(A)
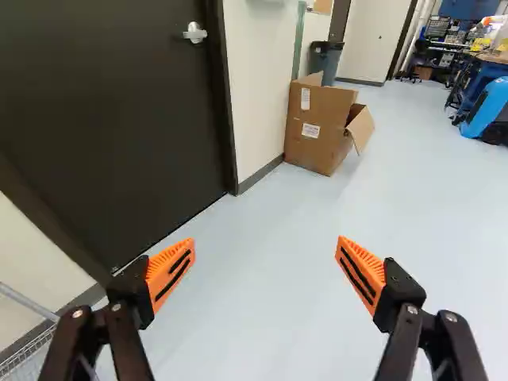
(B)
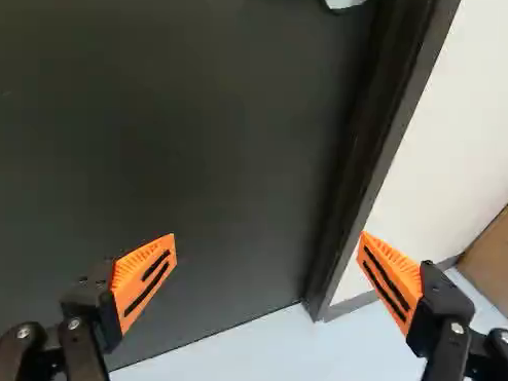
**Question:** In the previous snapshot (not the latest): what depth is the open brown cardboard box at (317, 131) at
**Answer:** About 1519 millimeters.

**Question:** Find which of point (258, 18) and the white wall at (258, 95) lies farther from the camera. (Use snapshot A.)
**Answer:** The white wall at (258, 95).

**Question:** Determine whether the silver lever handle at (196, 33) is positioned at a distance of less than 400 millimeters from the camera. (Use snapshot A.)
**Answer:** No.

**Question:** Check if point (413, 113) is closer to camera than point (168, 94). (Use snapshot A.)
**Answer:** No.

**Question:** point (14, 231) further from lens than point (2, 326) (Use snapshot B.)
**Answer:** No.

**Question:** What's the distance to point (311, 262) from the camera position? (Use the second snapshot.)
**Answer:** About 787 millimeters.

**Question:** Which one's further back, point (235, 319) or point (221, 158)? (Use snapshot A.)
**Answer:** Point (221, 158).

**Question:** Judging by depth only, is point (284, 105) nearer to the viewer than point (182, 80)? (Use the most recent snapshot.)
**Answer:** No.

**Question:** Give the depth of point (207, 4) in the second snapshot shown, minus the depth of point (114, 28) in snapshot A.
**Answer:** -358 millimeters.

